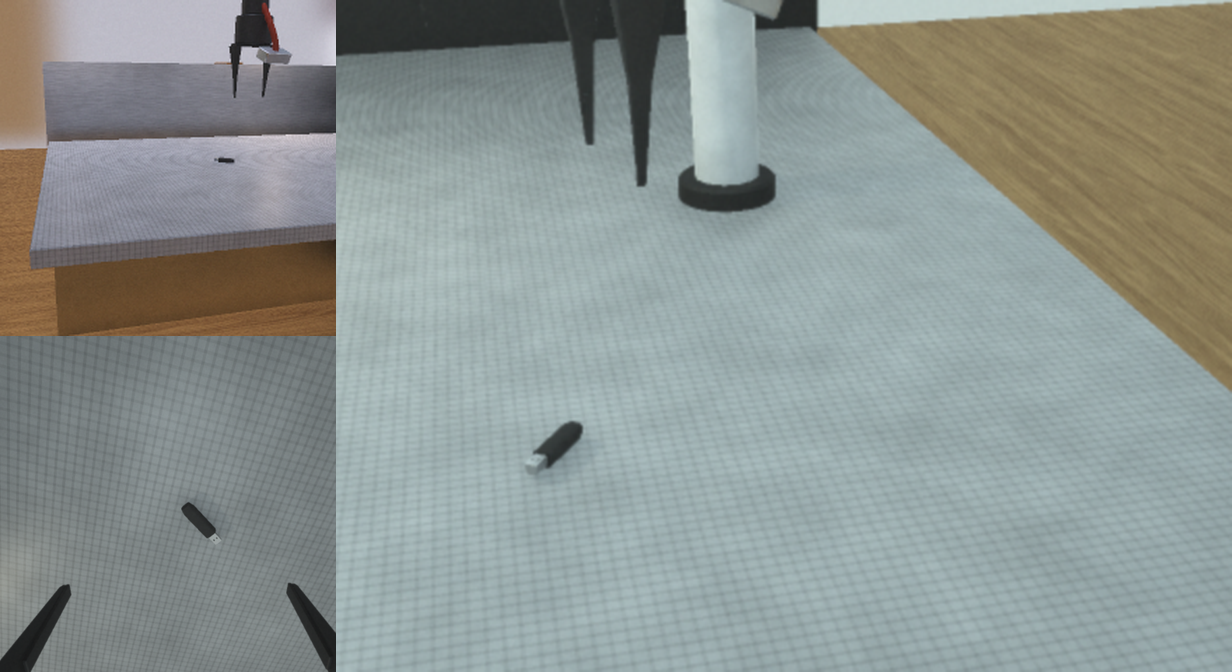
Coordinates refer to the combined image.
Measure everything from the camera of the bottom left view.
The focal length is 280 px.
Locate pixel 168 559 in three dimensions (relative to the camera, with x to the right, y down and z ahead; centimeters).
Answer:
(0.1, 6.0, 30.1)

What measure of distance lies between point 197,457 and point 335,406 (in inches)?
4.99

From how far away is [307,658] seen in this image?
355mm

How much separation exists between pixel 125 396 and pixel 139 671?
0.342 m

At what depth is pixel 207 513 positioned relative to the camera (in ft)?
0.909

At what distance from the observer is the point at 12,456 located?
10.31 inches

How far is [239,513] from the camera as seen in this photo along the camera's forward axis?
0.276 m

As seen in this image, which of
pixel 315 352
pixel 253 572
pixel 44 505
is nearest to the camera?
pixel 315 352

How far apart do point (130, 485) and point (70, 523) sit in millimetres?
75

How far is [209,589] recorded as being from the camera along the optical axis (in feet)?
1.035

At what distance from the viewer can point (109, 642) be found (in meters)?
0.354

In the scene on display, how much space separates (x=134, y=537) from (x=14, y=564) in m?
0.136

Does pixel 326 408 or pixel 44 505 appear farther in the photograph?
pixel 44 505

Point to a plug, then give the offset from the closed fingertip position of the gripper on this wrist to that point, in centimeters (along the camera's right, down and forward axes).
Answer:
[200,522], offset (2.7, -1.4, 16.4)

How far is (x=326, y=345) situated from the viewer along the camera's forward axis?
0.702 feet

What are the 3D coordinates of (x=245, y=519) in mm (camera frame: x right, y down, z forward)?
(80, 16, 278)

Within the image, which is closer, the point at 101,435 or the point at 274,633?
the point at 101,435

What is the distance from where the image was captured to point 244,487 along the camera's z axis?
0.866 ft
